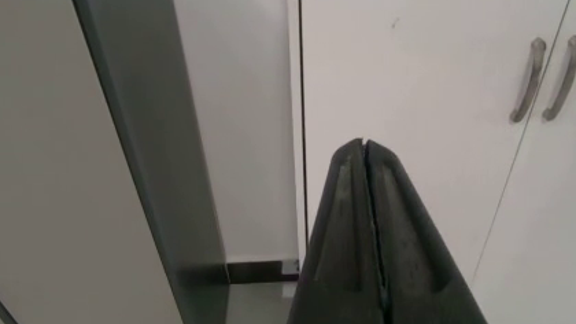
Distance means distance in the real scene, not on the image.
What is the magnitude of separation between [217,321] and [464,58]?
0.626 m

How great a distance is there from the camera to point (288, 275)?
3.030 feet

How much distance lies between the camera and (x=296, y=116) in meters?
0.408

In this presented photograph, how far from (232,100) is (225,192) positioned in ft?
0.603

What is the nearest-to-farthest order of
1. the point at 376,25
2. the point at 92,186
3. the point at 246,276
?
the point at 376,25
the point at 92,186
the point at 246,276

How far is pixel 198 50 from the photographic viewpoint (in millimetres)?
645

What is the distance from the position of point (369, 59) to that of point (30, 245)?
16.47 inches

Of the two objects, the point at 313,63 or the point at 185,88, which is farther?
the point at 185,88

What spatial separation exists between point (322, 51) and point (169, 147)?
0.262m

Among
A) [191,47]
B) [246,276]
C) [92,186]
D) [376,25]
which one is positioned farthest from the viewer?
[246,276]

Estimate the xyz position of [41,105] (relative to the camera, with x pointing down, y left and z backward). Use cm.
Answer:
(-4.9, 21.2, -40.9)

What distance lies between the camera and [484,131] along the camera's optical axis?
0.422 metres

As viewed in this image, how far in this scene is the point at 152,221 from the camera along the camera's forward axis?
0.499 meters

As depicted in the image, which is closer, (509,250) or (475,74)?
(475,74)

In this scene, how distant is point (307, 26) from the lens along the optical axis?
35.7 cm

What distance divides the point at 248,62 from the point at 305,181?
10.38 inches

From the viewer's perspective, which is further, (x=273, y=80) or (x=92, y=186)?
(x=273, y=80)

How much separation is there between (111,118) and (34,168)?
0.099 meters

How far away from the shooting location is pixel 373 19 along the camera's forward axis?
13.94 inches

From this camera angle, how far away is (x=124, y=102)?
420mm

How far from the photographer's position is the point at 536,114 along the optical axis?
41.1 centimetres

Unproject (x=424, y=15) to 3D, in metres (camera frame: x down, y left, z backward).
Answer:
(-0.117, -0.109, -0.352)

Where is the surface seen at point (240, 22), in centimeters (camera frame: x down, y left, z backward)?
(-18.8, 6.2, -62.1)
